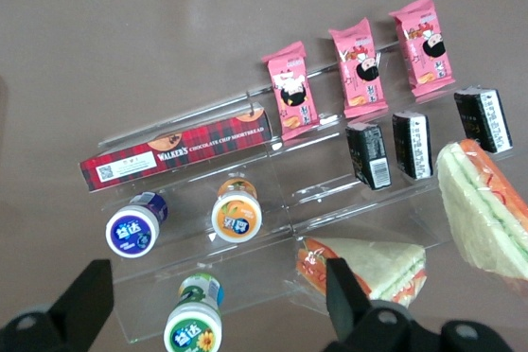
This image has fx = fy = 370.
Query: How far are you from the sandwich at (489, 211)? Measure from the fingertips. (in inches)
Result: approx. 12.5 inches
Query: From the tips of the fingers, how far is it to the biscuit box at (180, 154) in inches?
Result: approx. 11.8 inches
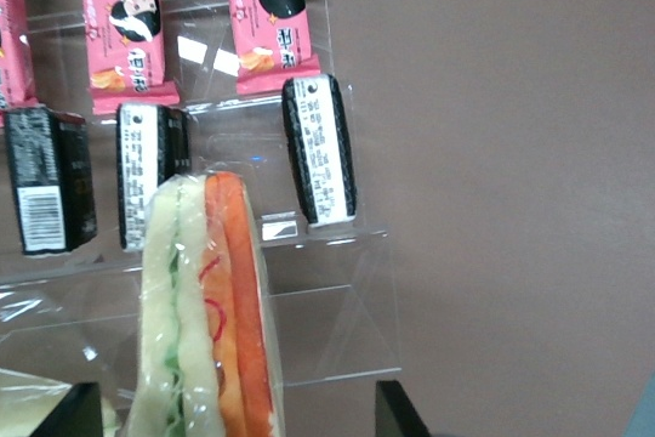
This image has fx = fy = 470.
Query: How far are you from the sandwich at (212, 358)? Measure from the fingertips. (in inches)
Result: approx. 0.7 inches
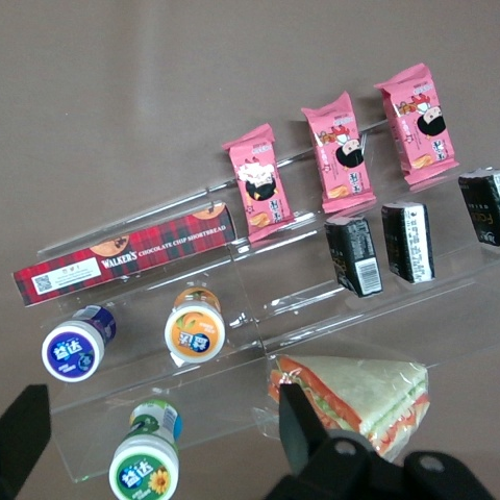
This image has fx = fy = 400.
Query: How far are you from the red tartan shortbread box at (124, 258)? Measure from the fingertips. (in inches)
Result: approx. 10.7 inches
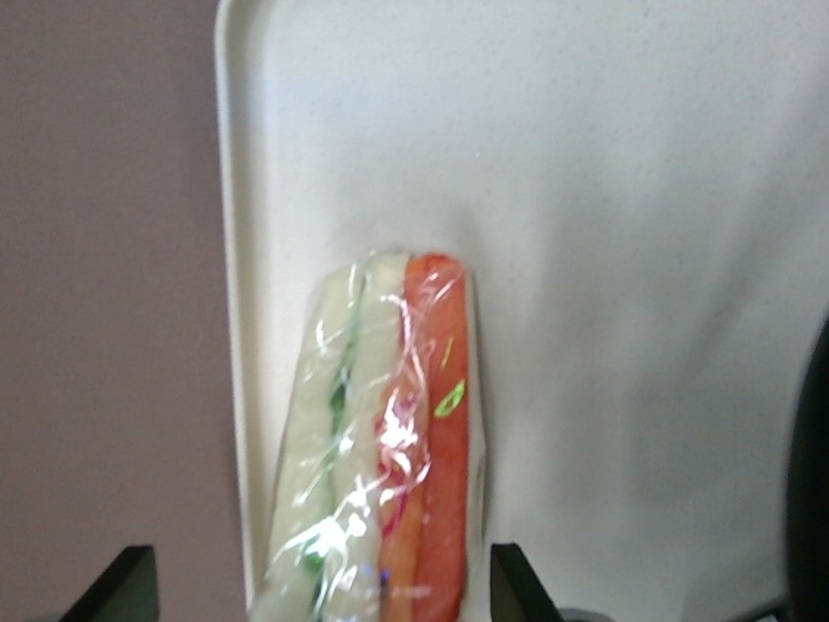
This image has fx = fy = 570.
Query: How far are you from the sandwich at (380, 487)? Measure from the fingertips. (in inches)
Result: approx. 1.0 inches
